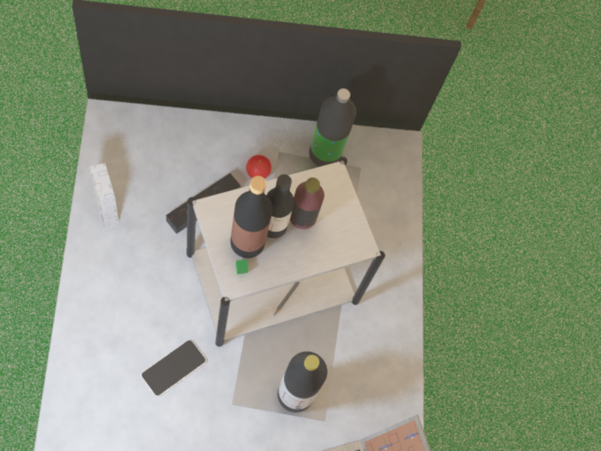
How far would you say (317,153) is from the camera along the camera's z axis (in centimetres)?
246.2

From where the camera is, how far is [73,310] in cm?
229.0

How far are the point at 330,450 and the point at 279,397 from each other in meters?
0.172

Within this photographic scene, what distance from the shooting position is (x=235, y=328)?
7.556 ft

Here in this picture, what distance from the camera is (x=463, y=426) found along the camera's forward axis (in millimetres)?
3091

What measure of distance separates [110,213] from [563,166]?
1.877 meters

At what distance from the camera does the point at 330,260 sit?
6.767ft

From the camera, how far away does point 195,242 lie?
2394 millimetres

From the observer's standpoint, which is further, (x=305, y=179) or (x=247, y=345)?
(x=247, y=345)

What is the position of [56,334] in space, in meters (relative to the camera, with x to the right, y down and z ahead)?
(-0.583, 0.261, 2.262)

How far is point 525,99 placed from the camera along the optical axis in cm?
360.7

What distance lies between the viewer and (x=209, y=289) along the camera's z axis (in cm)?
233.3

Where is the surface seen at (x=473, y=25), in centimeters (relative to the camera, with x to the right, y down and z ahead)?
(67.5, -77.7, 368.7)

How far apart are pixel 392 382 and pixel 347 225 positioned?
456 mm

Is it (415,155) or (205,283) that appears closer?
(205,283)

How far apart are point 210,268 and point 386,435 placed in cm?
59.1

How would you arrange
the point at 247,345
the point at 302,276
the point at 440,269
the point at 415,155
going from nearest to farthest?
the point at 302,276 → the point at 247,345 → the point at 415,155 → the point at 440,269
